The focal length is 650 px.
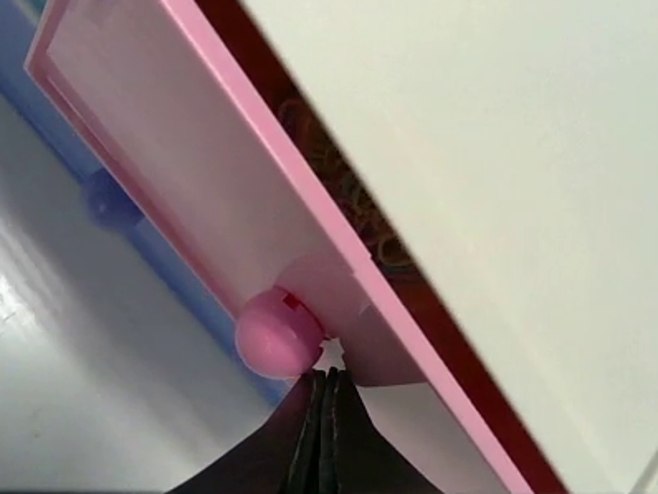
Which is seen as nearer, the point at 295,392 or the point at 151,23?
the point at 151,23

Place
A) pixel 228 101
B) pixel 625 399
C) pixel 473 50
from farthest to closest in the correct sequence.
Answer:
1. pixel 625 399
2. pixel 473 50
3. pixel 228 101

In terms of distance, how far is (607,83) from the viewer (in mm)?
132

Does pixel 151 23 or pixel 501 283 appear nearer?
pixel 151 23

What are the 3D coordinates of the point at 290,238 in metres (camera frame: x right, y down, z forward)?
(-0.007, -0.001, 0.111)

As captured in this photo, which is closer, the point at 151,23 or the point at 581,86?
the point at 151,23

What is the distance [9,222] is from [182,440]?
100 mm

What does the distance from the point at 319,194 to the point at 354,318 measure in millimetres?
27

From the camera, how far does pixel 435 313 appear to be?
0.362 feet

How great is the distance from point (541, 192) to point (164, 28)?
71 millimetres

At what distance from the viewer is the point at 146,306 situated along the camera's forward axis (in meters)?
0.24

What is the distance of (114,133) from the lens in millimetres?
138

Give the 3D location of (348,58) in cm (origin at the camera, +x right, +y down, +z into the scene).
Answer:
(0.3, -2.8, 10.0)

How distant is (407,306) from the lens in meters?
0.11

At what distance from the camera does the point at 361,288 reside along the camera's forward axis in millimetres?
103

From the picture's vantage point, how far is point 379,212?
10.5cm

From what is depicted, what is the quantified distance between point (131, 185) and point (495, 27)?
85mm

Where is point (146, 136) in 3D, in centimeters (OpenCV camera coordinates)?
(-3.5, -2.1, 12.7)

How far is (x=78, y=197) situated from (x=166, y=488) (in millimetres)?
112

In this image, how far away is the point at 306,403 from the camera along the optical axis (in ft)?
0.38

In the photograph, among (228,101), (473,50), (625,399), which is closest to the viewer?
(228,101)

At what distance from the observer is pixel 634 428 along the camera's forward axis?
0.14m

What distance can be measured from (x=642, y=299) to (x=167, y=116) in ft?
0.34
